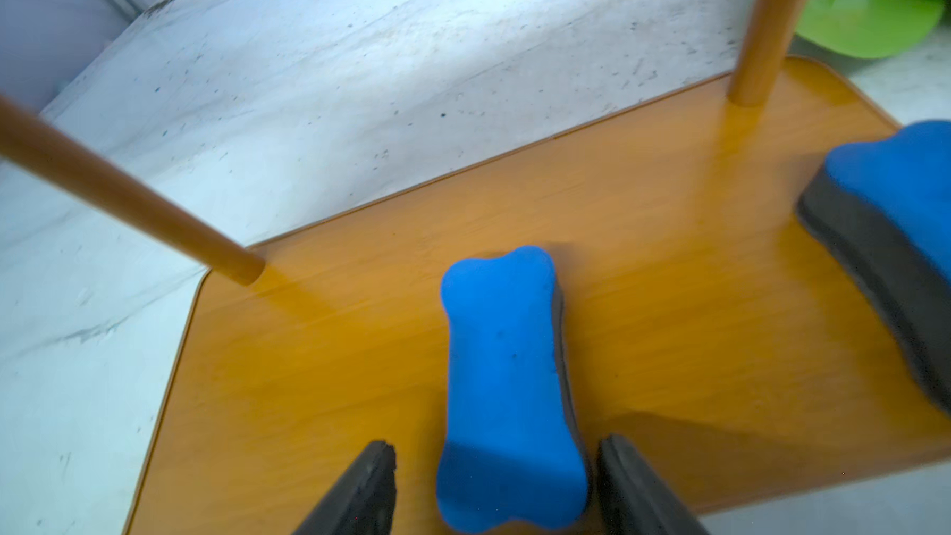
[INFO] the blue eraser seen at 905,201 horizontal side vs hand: right
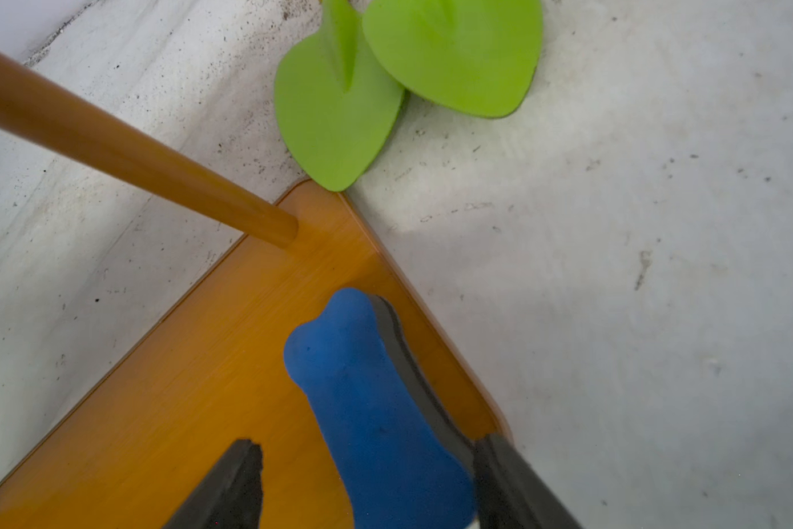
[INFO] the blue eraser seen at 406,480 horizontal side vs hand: right
